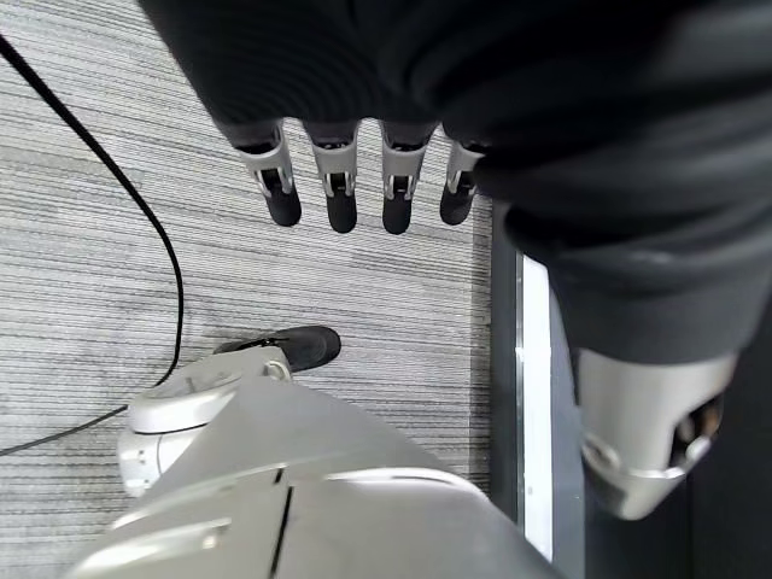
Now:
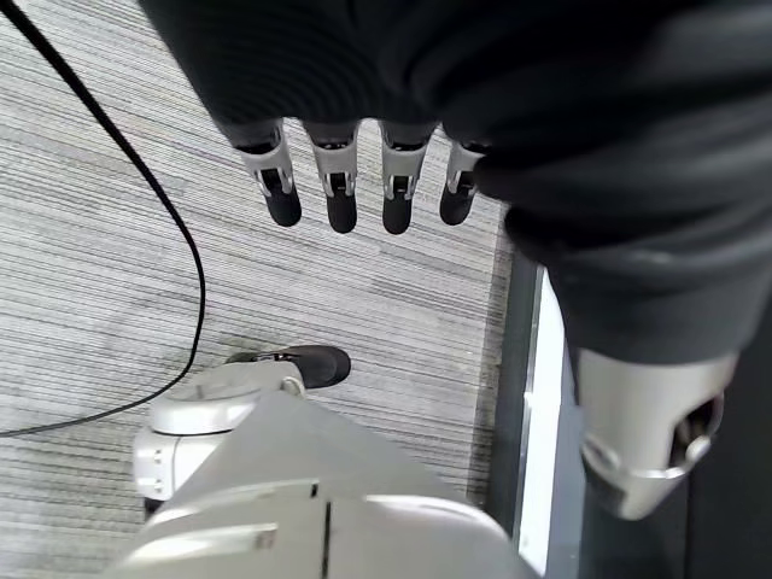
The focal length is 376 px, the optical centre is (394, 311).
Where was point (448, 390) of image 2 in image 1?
[441, 354]
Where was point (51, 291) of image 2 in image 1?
[20, 304]
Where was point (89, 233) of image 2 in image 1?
[50, 239]
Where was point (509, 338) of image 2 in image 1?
[496, 296]
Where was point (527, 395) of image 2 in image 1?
[518, 349]
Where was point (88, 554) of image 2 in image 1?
hidden
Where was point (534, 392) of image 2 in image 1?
[525, 345]
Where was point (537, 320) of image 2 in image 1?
[521, 274]
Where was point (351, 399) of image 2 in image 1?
[345, 376]
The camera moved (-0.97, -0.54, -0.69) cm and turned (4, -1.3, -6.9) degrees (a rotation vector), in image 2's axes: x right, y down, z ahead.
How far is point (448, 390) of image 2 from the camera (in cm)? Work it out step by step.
In image 1: (441, 354)
Lens distortion: small
Without the rotation = (441, 354) rotated by (-4, 1.3, 6.9) degrees = (443, 387)
Parallax in x = 443 - 448 = -5 px, too small to triangulate
Depth ~ 67.3 cm
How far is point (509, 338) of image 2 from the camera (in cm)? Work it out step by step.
In image 1: (496, 296)
Lens distortion: small
Without the rotation = (496, 296) rotated by (-4, 1.3, 6.9) degrees = (505, 335)
Parallax in x = 505 - 509 = -4 px, too small to triangulate
Depth ~ 66.7 cm
